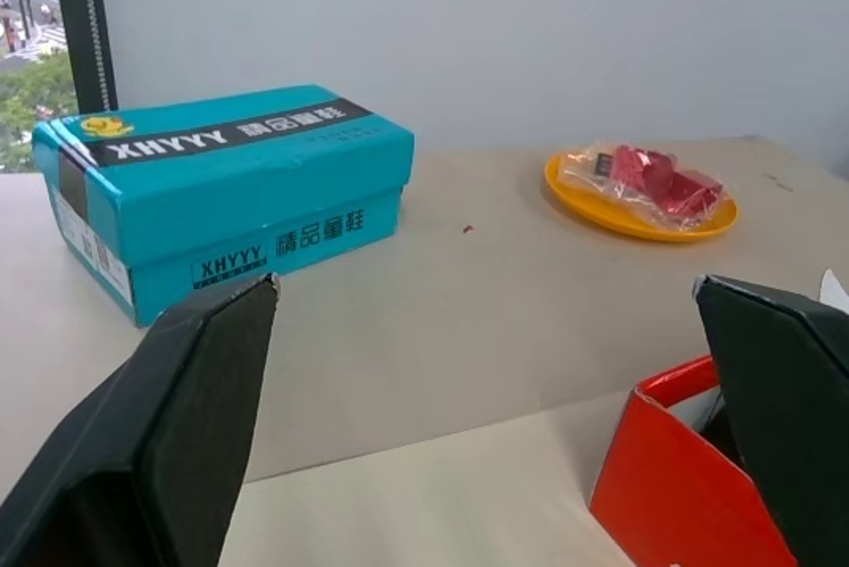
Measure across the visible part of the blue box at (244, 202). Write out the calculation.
Physical size ≈ 24.3 cm
Endpoints: (61, 227), (407, 180)
Size in the image = √((407 - 61)² + (227 - 180)²) = 349 px
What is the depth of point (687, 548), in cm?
25.2
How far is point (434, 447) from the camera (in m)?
0.328
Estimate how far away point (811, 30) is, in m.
0.857
